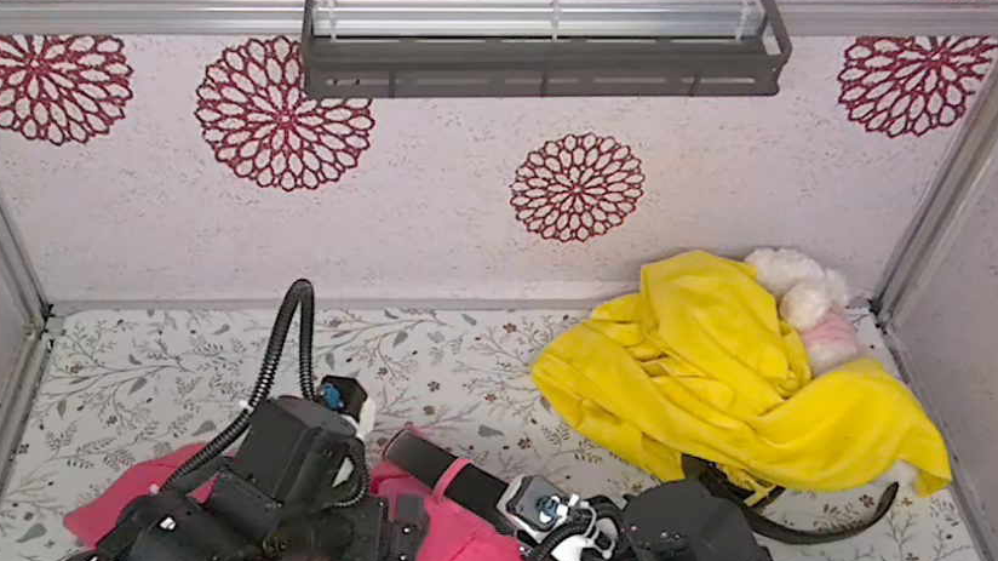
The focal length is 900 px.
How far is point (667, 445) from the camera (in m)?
1.025
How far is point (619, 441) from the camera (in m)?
1.071
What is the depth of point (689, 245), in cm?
119.2
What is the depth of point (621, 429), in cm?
106.3
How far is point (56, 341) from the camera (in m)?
1.222
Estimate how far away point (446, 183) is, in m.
1.136
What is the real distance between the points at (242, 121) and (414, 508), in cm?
59.5
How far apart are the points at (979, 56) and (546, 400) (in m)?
0.617
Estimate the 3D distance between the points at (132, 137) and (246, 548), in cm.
71.6
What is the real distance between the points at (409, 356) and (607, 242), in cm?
30.6
